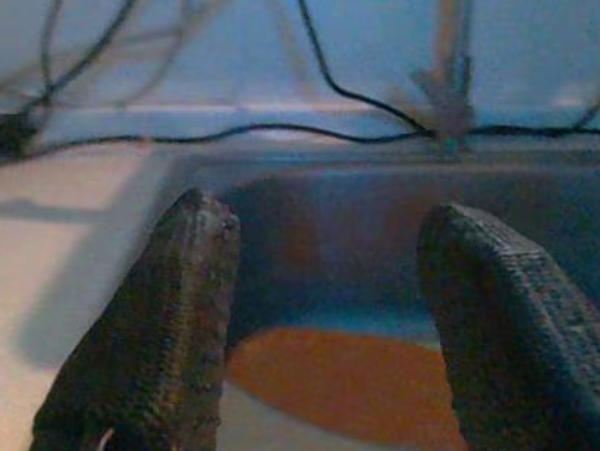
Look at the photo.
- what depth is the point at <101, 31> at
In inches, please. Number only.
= 21.0
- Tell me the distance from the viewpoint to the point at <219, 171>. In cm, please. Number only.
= 51.4
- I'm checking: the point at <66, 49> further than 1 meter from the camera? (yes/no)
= no
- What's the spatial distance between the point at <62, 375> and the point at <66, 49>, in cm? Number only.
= 54.0
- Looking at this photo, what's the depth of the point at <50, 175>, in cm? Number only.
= 49.5
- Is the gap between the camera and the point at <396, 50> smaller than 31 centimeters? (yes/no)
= no
